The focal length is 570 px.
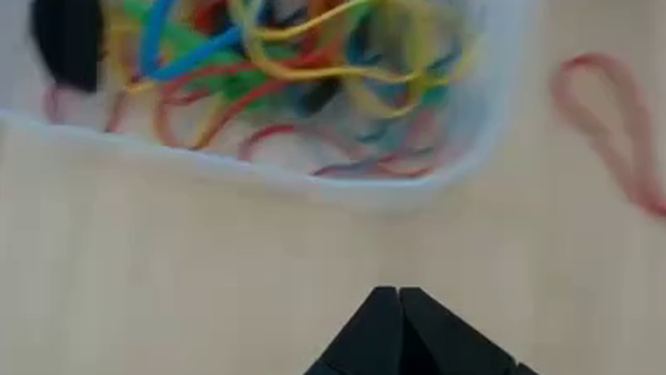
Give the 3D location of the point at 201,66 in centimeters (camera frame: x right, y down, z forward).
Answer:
(-5.2, -4.7, 22.4)

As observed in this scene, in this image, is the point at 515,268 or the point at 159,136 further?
the point at 159,136

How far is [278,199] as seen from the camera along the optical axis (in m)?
0.236

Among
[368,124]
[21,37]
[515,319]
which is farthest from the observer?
[21,37]

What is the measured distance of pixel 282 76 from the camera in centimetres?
21.4

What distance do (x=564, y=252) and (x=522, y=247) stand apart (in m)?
0.016

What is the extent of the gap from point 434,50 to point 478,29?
24 mm

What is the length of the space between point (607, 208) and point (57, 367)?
0.230 metres

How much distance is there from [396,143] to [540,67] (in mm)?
69

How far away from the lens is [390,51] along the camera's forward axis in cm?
22.5

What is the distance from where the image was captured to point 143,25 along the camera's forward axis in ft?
0.796

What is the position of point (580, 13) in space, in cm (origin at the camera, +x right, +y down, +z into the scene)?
(10.5, -7.3, 24.5)

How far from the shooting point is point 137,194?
0.242 m

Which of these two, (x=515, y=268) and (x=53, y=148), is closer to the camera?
(x=515, y=268)

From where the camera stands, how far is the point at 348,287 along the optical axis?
225mm

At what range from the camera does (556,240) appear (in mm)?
223

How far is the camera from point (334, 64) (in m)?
0.214

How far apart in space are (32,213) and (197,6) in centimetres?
11.4

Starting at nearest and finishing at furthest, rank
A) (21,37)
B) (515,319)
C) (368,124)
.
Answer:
(515,319), (368,124), (21,37)

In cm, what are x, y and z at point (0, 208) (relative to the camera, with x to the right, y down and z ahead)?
(-14.5, 0.9, 24.5)

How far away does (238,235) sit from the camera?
0.767ft

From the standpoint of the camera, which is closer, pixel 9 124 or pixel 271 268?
pixel 271 268

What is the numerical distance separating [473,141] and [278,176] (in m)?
0.081
